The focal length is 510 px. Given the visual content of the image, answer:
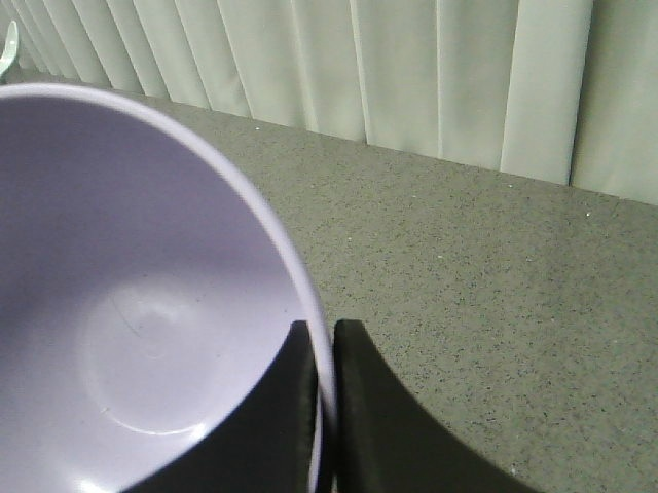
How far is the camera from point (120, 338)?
173 millimetres

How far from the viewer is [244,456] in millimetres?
66

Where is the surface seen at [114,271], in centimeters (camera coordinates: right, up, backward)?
(-7.0, -1.3, -17.0)

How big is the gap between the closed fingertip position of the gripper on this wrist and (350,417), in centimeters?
3.9

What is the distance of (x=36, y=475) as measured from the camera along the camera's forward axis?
0.510 ft

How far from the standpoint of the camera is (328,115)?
888mm

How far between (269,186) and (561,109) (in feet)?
1.41

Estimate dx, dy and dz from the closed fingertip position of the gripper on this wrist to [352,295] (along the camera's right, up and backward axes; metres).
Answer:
(0.030, -0.046, -0.487)

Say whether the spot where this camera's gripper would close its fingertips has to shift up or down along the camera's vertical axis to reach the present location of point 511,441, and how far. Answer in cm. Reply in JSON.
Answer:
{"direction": "down", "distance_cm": 15.0}

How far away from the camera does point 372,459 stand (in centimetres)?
6.6

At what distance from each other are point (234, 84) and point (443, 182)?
18.48 inches

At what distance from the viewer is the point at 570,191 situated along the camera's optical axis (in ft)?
2.25

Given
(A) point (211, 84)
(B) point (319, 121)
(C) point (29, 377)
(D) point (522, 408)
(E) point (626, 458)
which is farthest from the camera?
(A) point (211, 84)

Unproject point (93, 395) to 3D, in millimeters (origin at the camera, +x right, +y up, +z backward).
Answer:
(-77, -54, -170)

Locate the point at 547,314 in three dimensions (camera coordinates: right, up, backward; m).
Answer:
(0.231, -0.087, -0.539)

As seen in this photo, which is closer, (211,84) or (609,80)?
(609,80)

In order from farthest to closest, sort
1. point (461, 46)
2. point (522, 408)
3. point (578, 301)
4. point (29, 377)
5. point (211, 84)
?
point (211, 84)
point (461, 46)
point (578, 301)
point (522, 408)
point (29, 377)

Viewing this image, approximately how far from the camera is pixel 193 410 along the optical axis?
0.17 meters

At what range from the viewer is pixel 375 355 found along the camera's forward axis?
0.10 m

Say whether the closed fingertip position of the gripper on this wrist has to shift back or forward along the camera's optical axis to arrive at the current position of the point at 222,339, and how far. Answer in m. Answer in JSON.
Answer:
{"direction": "forward", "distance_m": 0.046}

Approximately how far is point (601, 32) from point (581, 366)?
371mm

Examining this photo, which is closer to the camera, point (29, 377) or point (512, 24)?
point (29, 377)

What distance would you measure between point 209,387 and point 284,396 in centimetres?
9.4

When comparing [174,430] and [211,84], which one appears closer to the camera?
[174,430]

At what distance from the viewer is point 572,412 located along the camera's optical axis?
45.3 centimetres

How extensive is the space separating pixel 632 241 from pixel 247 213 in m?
0.59

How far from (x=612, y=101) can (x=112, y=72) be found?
1.06 meters
